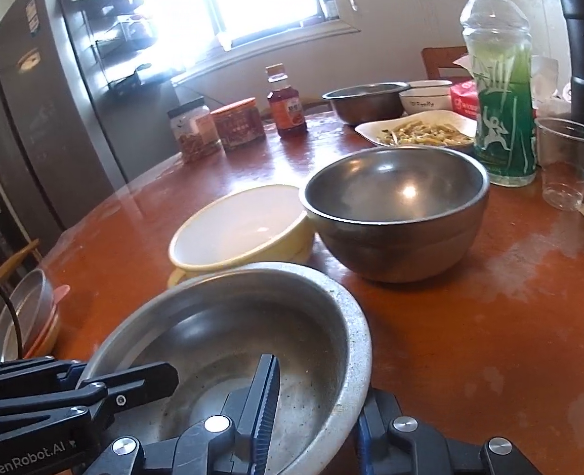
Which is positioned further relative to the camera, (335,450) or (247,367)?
(247,367)

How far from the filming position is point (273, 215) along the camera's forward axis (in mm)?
264

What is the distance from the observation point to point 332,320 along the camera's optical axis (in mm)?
129

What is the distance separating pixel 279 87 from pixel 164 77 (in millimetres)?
839

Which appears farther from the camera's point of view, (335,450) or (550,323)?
(550,323)

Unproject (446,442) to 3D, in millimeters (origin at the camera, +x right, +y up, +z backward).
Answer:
(40, -52, -61)

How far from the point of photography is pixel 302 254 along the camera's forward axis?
21.2cm

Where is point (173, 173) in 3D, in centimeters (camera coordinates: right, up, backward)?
(-26.4, 14.9, -65.7)

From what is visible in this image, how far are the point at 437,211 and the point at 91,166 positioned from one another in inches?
46.04

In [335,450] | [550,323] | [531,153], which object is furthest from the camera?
[531,153]

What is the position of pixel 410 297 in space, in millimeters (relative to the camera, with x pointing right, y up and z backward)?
(73, -36, -180)

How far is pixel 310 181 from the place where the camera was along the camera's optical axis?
0.691 ft

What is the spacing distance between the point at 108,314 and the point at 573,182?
1.472 ft

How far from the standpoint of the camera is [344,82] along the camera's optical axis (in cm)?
129.4

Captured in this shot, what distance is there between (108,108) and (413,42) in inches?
50.15

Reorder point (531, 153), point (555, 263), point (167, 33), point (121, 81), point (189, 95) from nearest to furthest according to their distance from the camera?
1. point (555, 263)
2. point (531, 153)
3. point (121, 81)
4. point (167, 33)
5. point (189, 95)

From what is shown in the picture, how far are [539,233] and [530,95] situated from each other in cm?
13.2

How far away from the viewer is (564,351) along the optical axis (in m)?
0.110

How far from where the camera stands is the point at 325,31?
3.853ft

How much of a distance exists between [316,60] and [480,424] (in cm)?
146.3

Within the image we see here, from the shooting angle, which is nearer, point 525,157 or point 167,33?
point 525,157

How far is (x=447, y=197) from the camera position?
186mm

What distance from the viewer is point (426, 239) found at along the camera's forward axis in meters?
0.140
